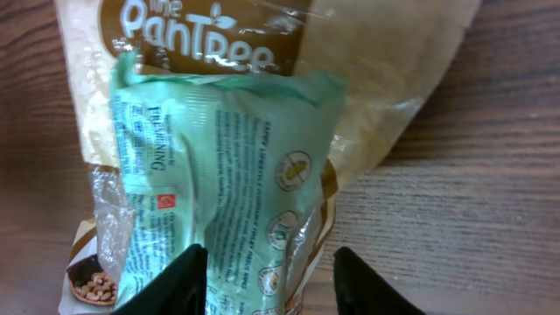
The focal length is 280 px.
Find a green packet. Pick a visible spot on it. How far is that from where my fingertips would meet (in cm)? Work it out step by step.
Where the fingertips would meet: at (276, 260), depth: about 9.5 cm
Green packet: at (224, 136), depth: about 8.2 cm
Forward = object depth - fingertip depth = 8.2 - 9.5 = -1.3 cm
Right of the fingertips: about -1.5 cm
Down from the fingertips: about -4.1 cm
Distance = sqrt(forward^2 + right^2 + down^2) = sqrt((-1.3)^2 + (-1.5)^2 + (-4.1)^2) = 4.6 cm
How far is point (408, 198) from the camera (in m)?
0.115
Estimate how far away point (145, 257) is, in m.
0.102
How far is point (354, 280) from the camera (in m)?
0.072
